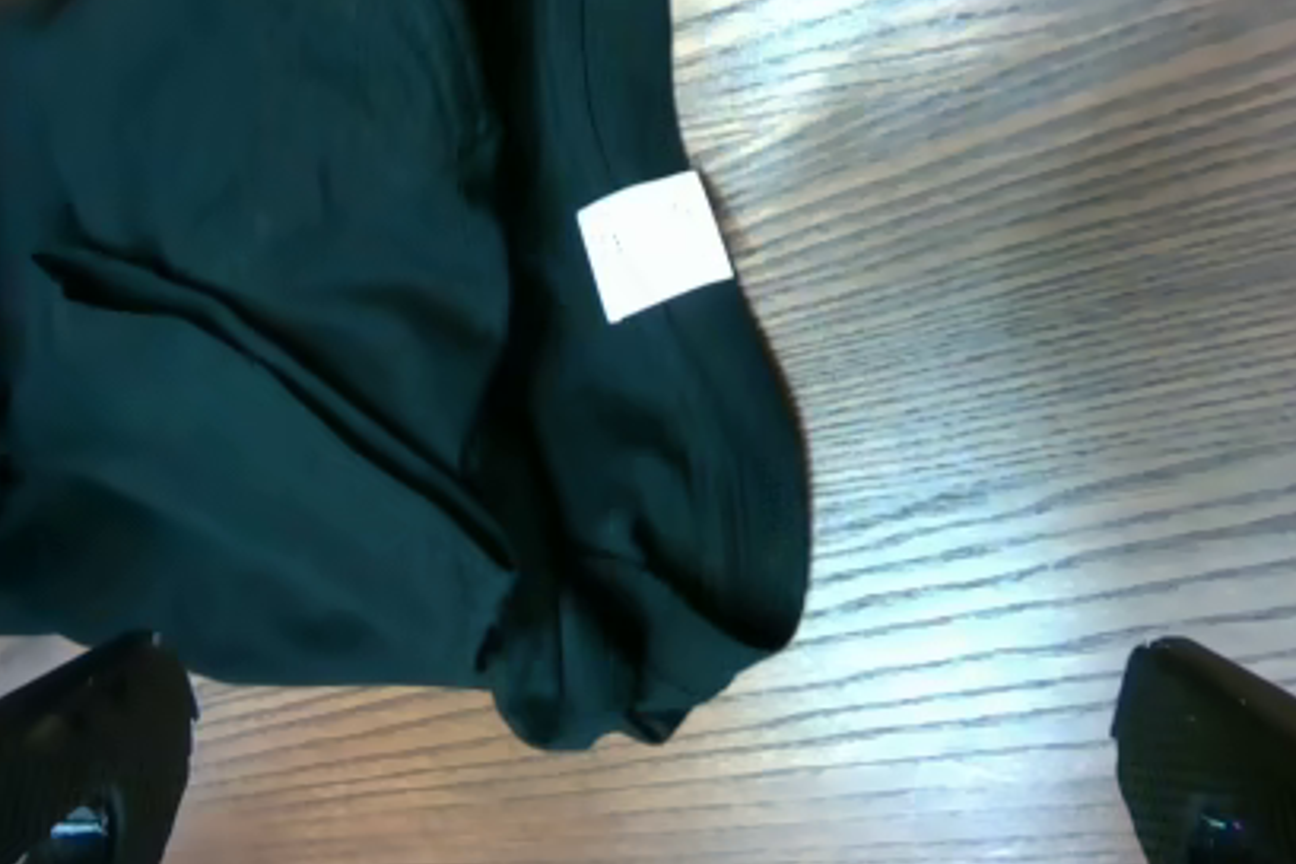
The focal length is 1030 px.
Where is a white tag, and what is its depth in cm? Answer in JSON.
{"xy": [649, 223], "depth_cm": 23.0}
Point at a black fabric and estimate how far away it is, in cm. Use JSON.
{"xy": [249, 147], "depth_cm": 23.5}
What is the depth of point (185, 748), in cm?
9.4
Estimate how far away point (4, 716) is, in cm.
7.3
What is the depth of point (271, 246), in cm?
24.0
